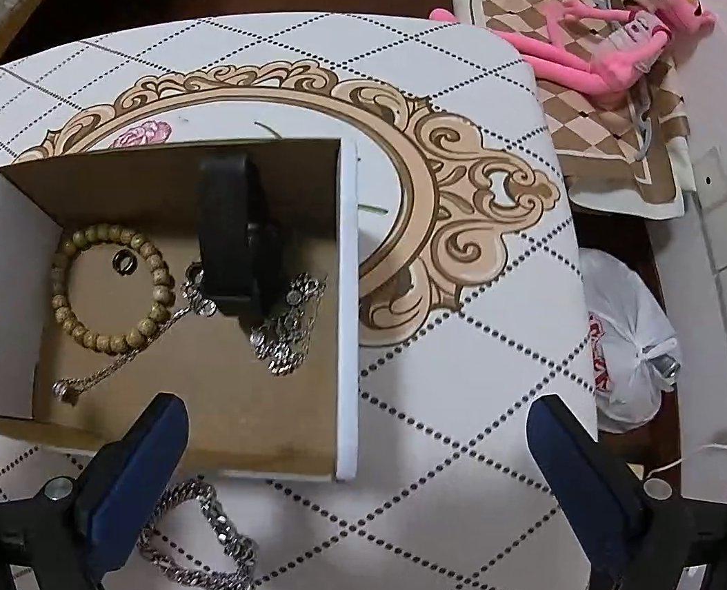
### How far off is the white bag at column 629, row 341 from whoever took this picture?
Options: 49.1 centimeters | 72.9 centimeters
49.1 centimeters

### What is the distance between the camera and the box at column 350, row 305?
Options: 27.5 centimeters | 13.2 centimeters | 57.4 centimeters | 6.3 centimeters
13.2 centimeters

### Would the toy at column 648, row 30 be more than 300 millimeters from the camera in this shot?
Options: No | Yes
Yes

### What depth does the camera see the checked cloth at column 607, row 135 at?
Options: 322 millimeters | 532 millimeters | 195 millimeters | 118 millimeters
532 millimeters

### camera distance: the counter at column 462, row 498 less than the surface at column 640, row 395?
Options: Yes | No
Yes

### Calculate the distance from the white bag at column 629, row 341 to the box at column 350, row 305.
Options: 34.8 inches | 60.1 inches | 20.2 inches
20.2 inches

